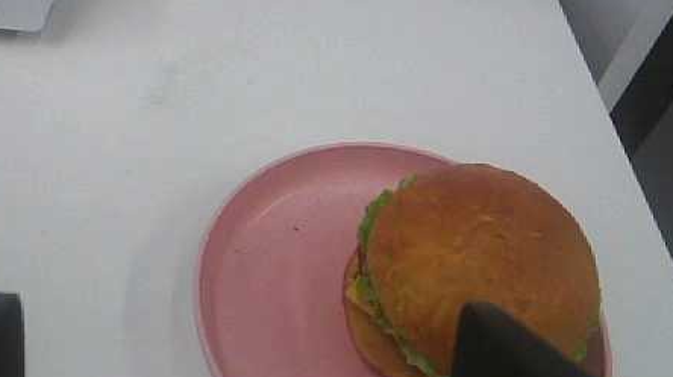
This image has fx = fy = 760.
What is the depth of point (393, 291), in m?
0.323
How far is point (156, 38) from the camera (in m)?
0.544
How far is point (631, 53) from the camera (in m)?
0.611
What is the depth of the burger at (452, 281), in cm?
33.9
